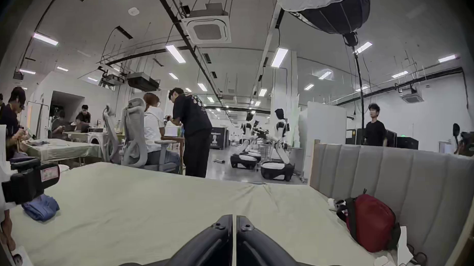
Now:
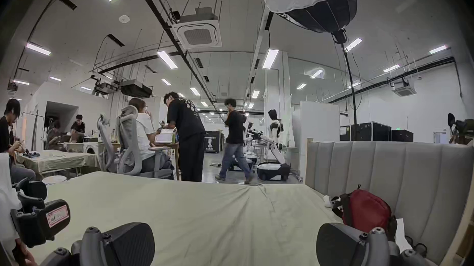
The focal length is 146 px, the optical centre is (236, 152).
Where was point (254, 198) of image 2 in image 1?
[259, 197]
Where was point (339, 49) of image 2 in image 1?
[350, 52]
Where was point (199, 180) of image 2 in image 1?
[203, 175]
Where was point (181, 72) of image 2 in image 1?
[189, 67]
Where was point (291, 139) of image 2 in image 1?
[297, 139]
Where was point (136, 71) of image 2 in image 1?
[144, 63]
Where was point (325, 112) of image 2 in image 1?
[332, 114]
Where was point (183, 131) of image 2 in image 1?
[189, 126]
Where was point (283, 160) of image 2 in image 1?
[287, 160]
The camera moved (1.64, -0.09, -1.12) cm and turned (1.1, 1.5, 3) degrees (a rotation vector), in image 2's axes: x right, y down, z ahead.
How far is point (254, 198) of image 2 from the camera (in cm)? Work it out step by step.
Same point in image 1: (259, 197)
Lens distortion: small
Without the rotation = (259, 197) rotated by (-1.1, -1.5, -3) degrees = (258, 199)
Parallax in x = 258 - 254 = 4 px, too small to triangulate
Depth by eye ~ 81.2 cm
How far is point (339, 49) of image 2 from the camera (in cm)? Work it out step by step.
Same point in image 1: (350, 52)
Lens distortion: too large to triangulate
Depth by eye ~ 409.6 cm
